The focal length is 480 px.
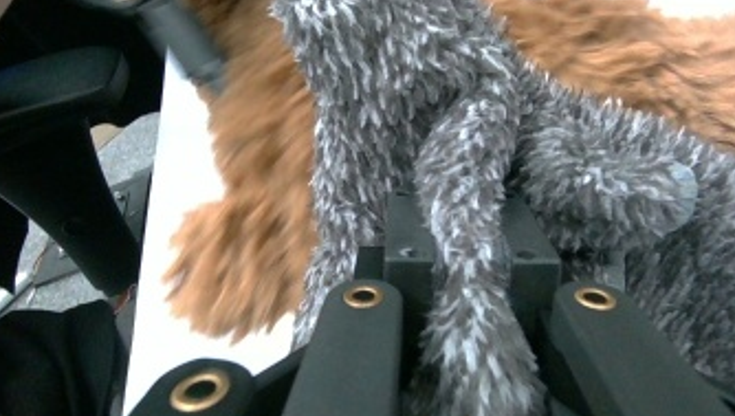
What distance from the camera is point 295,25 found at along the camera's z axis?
90 millimetres

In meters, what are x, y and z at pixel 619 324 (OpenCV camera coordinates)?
(0.033, 0.015, 0.061)

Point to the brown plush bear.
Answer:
(641, 42)

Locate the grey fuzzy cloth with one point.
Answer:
(509, 174)

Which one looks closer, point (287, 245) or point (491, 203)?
point (491, 203)

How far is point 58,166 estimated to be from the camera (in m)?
0.43

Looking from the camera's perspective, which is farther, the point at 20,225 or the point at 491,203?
the point at 20,225

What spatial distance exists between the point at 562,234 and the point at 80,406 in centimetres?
34.8

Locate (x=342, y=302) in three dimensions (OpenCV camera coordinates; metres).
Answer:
(-0.003, 0.013, 0.069)

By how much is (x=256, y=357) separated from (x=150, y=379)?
0.05 meters

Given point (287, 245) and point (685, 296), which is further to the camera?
point (287, 245)

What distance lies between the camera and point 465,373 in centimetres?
6.4

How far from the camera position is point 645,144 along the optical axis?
3.58 inches

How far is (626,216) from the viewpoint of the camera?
8.4 centimetres

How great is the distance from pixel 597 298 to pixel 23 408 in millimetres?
352

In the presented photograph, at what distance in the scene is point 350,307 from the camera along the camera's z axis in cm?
6.8

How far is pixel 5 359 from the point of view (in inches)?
13.25

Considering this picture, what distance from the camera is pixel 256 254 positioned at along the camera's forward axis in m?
0.16

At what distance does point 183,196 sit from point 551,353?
278 mm
